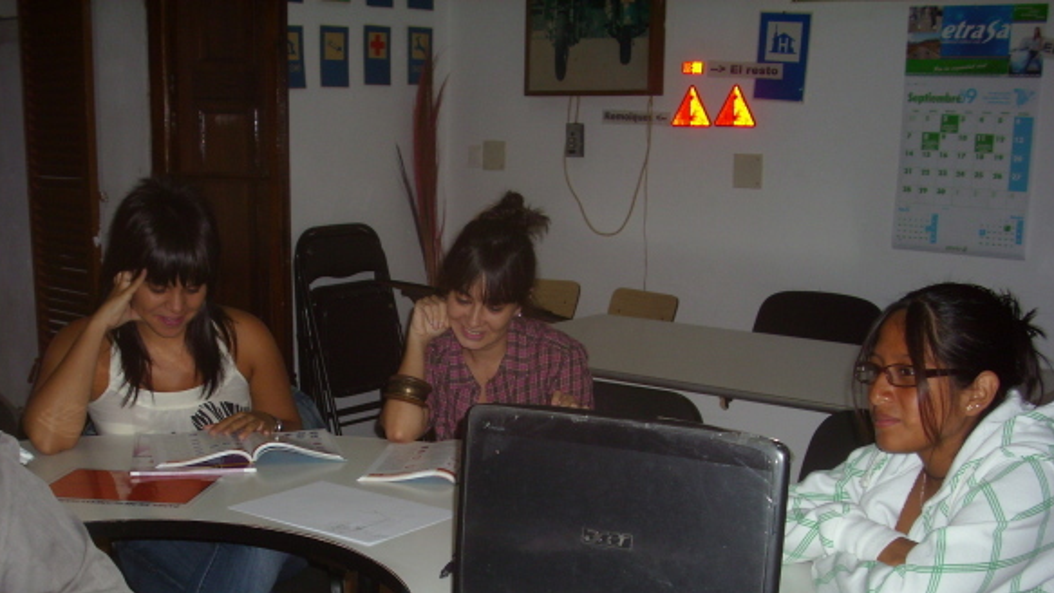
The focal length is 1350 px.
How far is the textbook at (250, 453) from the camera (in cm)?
241.6
